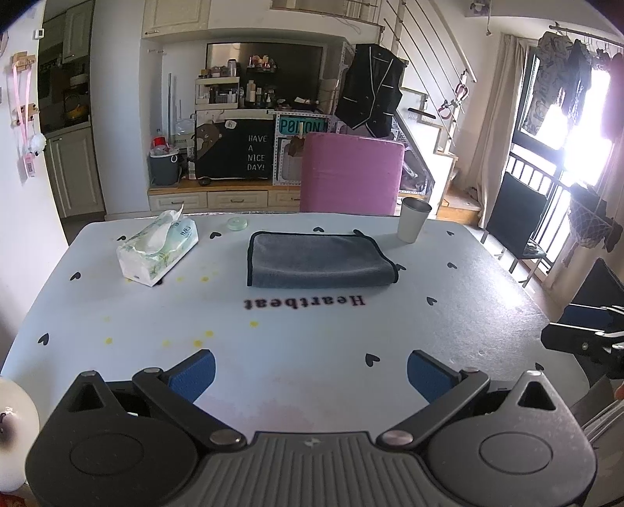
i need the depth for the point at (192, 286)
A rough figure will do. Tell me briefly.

520 mm.

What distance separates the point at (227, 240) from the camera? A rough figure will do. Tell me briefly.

Maybe 648 mm.

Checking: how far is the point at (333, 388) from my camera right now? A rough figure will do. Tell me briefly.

Close to 395 mm.

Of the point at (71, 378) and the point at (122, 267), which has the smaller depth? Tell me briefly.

The point at (71, 378), I think.

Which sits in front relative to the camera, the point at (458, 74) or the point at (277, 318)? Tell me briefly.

The point at (277, 318) is the nearer one.

